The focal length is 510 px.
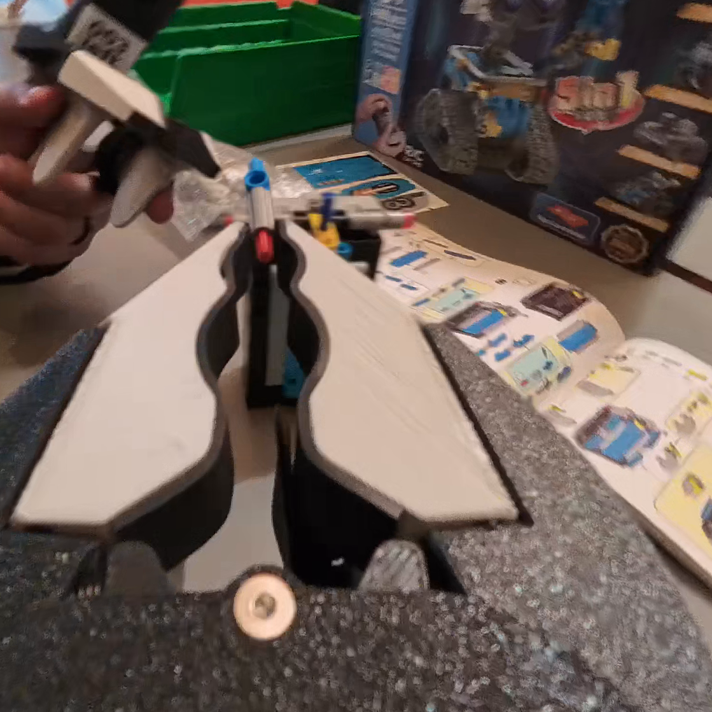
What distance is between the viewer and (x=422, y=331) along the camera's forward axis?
0.321 ft

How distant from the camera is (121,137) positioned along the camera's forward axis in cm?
23.0

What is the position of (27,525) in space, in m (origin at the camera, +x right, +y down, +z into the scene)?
(-0.041, 0.021, 0.061)

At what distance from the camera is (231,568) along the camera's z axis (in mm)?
216

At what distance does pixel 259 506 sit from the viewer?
237 mm

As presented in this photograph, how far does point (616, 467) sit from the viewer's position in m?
0.270

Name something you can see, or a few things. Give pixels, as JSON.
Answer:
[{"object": "grey table", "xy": [30, 362]}]

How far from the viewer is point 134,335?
88 mm

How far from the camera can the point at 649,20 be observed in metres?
0.330

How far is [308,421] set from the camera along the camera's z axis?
79 mm

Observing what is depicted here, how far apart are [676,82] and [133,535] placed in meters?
0.408

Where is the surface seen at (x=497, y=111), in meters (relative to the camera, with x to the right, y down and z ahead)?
(0.113, -0.207, 0.430)
